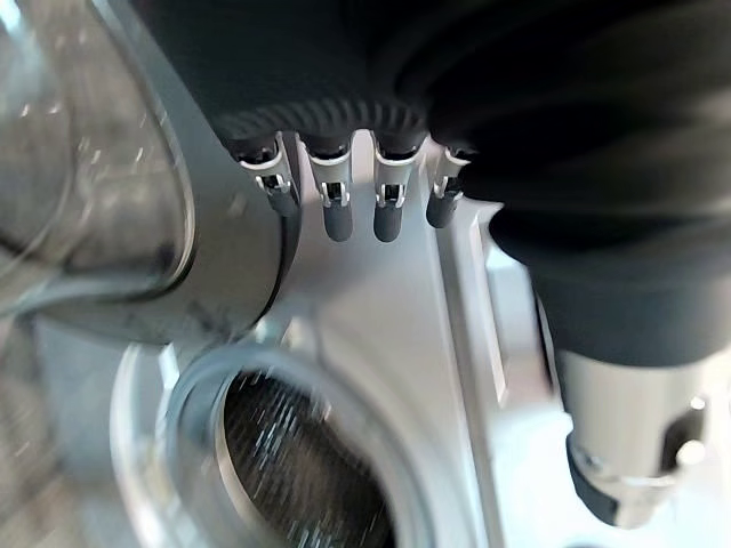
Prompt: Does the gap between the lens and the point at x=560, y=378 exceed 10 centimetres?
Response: Nope.

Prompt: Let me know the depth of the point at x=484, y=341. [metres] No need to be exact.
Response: 0.26

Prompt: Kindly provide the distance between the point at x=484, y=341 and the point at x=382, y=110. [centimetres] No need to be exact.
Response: 21

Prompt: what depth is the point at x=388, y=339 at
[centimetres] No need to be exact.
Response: 29

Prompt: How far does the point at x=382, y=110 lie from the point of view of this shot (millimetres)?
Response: 81

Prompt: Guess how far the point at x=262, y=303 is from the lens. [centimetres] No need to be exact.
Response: 30

